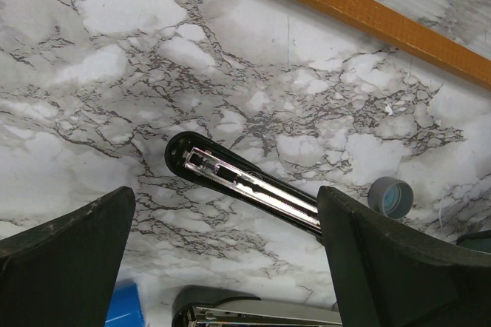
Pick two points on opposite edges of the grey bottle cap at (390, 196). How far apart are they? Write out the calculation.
True span ≈ 3.6 cm
Endpoints: (370, 187), (410, 205)
Span in pixels = √((410 − 370)² + (205 − 187)²) = 44 px
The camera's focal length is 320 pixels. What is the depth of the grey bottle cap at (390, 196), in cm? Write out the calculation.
Depth = focal length × true span / span in pixels = 320 × 3.6 / 44 = 26.2 cm
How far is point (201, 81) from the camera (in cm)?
20.6
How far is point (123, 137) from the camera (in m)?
0.196
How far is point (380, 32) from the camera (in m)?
0.214
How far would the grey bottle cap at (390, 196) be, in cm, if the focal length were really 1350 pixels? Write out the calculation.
Depth = focal length × true span / span in pixels = 1350 × 3.6 / 44 = 110.5 cm
